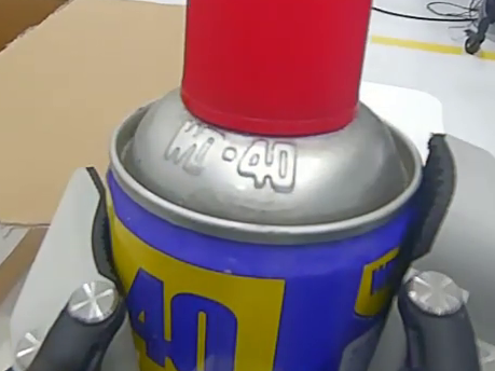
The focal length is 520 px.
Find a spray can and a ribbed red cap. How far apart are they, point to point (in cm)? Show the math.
Spray can: pixel (262, 198), depth ≈ 8.5 cm
Ribbed red cap: pixel (276, 13), depth ≈ 8.1 cm
Offset in the image plane ≈ 2.9 cm
Depth offset = 8.5 - 8.1 = 0.4 cm
Straight-line distance = √(offset in the image plane² + depth offset²) = √(2.9² + 0.4²) = 2.9 cm
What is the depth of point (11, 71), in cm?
27.7
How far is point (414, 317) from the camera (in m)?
0.08
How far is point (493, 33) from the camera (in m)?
2.45
